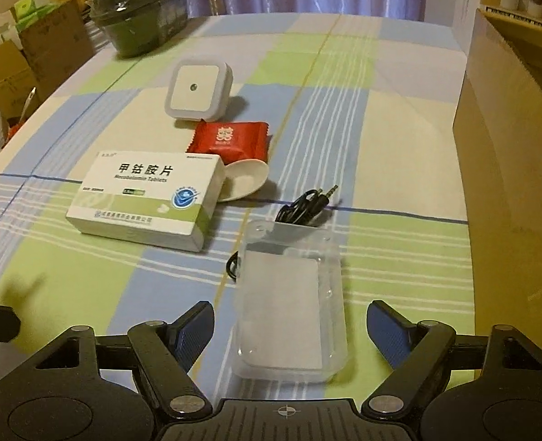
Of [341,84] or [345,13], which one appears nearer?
[341,84]

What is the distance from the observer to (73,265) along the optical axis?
0.790 feet

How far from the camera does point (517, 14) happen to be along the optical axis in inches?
12.00

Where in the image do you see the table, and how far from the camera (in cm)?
(401, 129), 30.0 cm

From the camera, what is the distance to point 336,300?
0.202 meters

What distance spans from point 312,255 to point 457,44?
45.1 centimetres

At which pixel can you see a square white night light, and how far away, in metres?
(199,90), 0.315 metres

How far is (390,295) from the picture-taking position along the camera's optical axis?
20.0 cm

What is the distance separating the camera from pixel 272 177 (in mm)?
276

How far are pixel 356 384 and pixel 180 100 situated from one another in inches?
11.61

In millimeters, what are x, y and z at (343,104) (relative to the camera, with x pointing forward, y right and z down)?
(333, 74, -121)

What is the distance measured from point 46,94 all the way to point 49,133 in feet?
2.584

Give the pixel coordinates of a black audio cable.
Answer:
[303, 204]

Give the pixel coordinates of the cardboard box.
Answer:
(528, 165)

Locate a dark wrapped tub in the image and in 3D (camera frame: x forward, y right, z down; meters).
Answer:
[138, 8], at (0.416, -0.205, -0.320)

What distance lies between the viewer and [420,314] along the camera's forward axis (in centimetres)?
18.8

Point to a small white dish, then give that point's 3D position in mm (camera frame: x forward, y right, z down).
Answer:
(244, 179), at (262, -20, -32)

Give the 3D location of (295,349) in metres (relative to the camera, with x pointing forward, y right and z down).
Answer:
(0.185, 0.014, 0.074)

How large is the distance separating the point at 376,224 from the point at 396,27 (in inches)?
16.59

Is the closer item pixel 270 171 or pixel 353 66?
pixel 270 171

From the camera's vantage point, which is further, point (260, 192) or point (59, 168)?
point (59, 168)

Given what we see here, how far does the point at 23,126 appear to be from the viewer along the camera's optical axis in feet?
1.355

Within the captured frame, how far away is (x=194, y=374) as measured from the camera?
0.181 m
